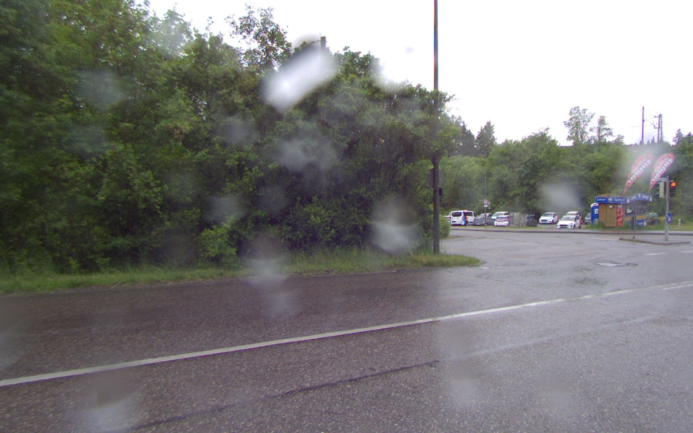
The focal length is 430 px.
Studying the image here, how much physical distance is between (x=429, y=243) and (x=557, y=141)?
227 ft

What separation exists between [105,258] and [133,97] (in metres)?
3.40

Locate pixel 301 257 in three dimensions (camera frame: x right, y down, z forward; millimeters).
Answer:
(-1156, 1002, 10916)

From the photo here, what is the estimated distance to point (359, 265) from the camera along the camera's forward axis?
10492 millimetres

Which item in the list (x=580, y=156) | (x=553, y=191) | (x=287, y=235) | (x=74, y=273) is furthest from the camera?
(x=580, y=156)

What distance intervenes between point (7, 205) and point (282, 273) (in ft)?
17.7

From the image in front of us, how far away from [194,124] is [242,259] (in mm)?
3322

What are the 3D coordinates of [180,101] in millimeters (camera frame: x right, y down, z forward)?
(-3587, -2384, 9271)

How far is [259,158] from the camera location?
10886 mm

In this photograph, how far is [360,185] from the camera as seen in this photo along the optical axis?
12.2 m

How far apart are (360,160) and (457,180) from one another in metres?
63.8

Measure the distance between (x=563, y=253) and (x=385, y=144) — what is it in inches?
316

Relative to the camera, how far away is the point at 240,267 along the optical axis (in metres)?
9.65

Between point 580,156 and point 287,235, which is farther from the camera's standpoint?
point 580,156

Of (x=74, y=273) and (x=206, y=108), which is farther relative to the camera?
(x=206, y=108)

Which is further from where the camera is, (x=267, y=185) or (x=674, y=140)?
(x=674, y=140)

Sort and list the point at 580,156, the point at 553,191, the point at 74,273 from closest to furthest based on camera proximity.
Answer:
the point at 74,273 < the point at 553,191 < the point at 580,156

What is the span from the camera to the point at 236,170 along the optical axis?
11612 mm

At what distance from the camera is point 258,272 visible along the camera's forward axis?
9.21 meters

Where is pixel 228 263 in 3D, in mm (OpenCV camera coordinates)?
(-2723, 1039, 9953)

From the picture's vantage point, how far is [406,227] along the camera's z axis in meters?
12.8

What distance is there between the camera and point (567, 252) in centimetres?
1555

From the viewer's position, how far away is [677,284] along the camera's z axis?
8.75 metres
